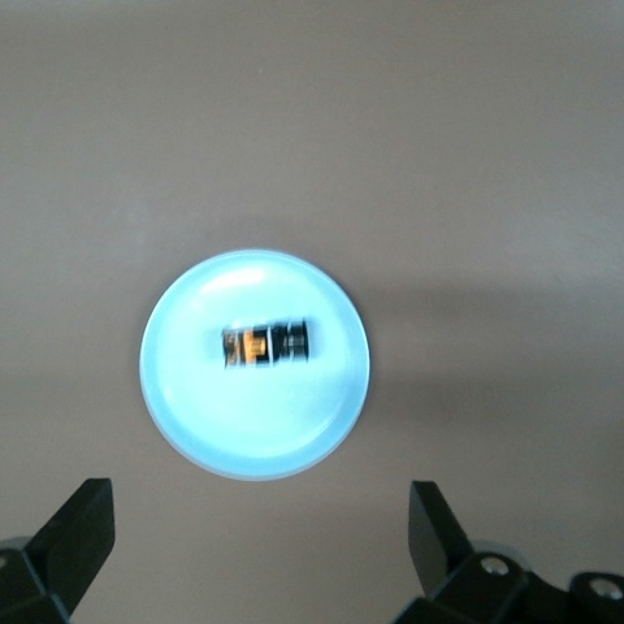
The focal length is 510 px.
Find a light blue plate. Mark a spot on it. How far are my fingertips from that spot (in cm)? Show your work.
Where the fingertips would meet: pixel (261, 508), depth ≈ 16.4 cm
Light blue plate: pixel (267, 421), depth ≈ 42.4 cm
Forward = object depth - fingertip depth = 42.4 - 16.4 = 26.0 cm
Right of the fingertips ≈ -1.1 cm
Down from the fingertips ≈ 2.5 cm
Distance = sqrt(forward^2 + right^2 + down^2) = sqrt(26.0^2 + (-1.1)^2 + 2.5^2) = 26.1 cm
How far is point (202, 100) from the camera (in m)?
0.40
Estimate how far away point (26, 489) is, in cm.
43.9
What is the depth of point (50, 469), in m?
0.44
